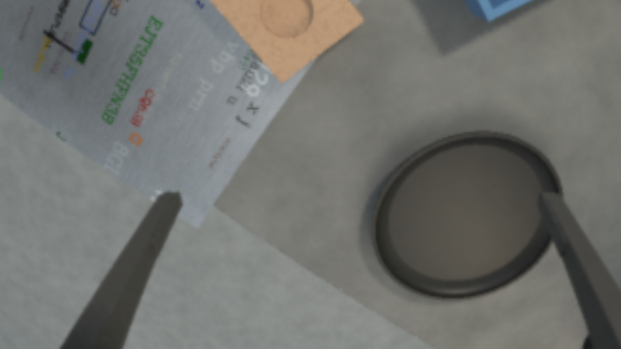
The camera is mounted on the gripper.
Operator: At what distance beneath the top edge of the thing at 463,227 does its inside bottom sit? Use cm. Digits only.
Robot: 1.1
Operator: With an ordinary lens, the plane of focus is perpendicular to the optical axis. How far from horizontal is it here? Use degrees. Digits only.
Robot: 28
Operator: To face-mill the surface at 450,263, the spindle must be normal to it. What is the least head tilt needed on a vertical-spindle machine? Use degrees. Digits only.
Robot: 0
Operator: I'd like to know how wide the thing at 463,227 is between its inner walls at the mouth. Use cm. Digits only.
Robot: 15.5
